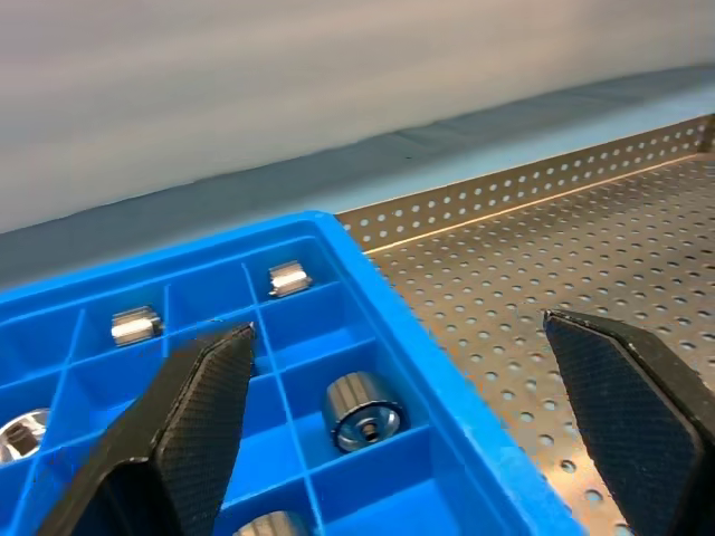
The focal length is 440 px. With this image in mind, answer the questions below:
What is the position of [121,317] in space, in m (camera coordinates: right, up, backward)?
(-0.148, -0.029, -0.270)

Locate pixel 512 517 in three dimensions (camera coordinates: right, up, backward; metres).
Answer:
(0.046, -0.075, -0.132)

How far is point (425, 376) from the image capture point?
18.0 centimetres

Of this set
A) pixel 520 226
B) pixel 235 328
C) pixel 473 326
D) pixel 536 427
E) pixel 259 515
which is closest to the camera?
pixel 235 328

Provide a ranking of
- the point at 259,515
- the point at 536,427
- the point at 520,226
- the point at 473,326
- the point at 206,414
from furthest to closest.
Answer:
the point at 520,226 > the point at 473,326 > the point at 536,427 > the point at 259,515 > the point at 206,414

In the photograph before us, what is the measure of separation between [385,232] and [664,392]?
1.280 feet

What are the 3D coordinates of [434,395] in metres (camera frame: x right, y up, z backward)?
(0.029, -0.049, -0.174)

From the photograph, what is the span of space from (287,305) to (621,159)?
0.46 meters

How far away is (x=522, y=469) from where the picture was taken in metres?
0.14

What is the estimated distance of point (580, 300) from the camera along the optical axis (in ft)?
1.12

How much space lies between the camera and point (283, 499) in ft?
0.58

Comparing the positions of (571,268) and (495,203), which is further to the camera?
(495,203)

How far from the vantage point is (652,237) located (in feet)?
1.31

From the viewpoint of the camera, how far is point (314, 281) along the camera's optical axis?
1.080 feet

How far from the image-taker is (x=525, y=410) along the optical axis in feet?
0.87

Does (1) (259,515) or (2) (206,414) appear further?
(1) (259,515)

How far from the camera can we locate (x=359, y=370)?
245mm

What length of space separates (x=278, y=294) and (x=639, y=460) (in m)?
0.25

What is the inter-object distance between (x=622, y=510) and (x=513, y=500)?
0.06 m

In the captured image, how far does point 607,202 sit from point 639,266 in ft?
0.40

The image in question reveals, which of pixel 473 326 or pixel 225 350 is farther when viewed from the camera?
pixel 473 326

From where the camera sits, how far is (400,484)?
20.0 cm
